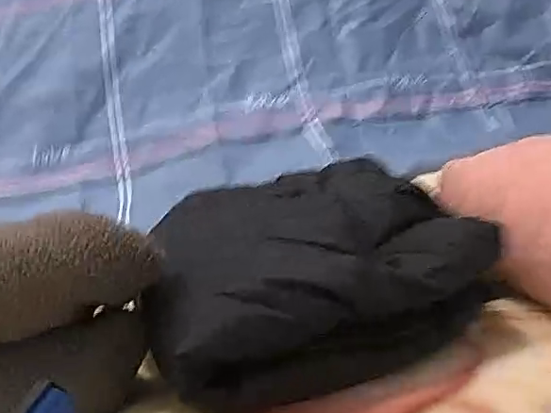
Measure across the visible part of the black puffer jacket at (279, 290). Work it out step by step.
Physical size ≈ 23.6 cm
Edge pixels: (146, 319), (499, 243)
Apparent size = √((499 − 146)² + (319 − 243)²) = 361 px
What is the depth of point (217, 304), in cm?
34.0
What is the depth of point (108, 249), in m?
0.346
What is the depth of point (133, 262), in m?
0.364
